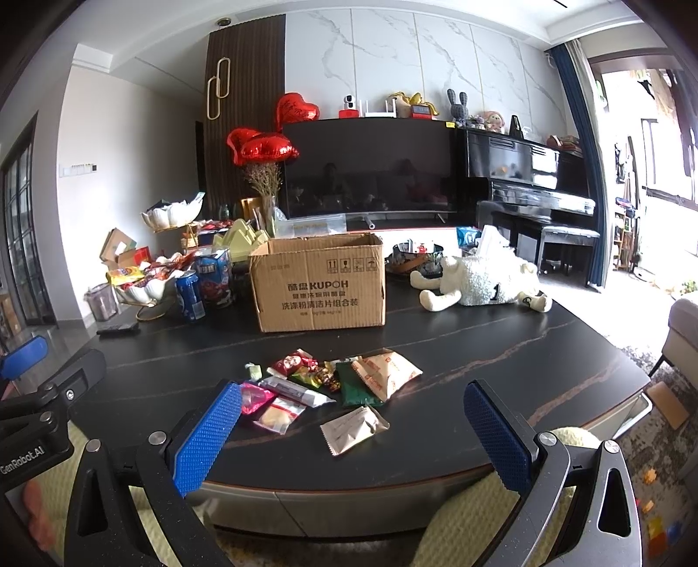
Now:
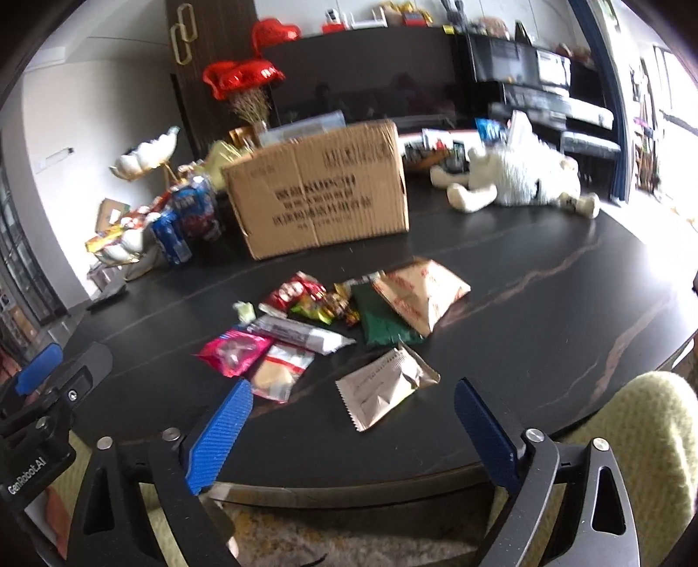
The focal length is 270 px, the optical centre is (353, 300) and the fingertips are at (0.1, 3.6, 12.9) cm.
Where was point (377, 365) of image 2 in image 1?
[349, 415]
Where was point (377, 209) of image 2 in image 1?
[361, 307]
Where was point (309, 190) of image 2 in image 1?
[313, 287]
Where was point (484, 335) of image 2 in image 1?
[427, 404]
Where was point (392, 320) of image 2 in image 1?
[362, 389]
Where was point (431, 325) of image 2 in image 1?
[389, 395]
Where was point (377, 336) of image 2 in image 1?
[351, 399]
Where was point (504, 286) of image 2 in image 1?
[449, 371]
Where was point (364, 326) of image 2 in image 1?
[342, 392]
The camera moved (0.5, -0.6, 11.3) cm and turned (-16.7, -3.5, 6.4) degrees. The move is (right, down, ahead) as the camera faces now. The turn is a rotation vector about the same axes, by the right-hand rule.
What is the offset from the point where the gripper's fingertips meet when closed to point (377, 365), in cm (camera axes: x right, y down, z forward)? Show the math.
Same point in image 1: (349, 415)
Lens distortion: too large to triangulate
Depth ≈ 19.7 cm
Right of the camera = (x - centre x) × depth / focal length = (377 - 353) × 19.7 / 270 = 1.8 cm
Down from the camera = (y - centre y) × depth / focal length = (365 - 300) × 19.7 / 270 = 4.7 cm
From the fingertips = (right, down, depth) - fingertips = (1.8, 4.7, 19.7) - (0.1, 3.6, 12.9) = (1.7, 1.1, 6.8) cm
Between the fingers? no
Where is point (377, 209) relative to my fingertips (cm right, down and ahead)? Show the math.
Same point in image 1: (361, 307)
Lens distortion: too large to triangulate
Depth ≈ 34.0 cm
Right of the camera ≈ 3.2 cm
Down from the camera ≈ -12.1 cm
From the fingertips = (right, down, depth) - fingertips = (3.2, -12.1, 34.0) - (0.1, 3.6, 12.9) = (3.1, -15.7, 21.1) cm
Between the fingers? no
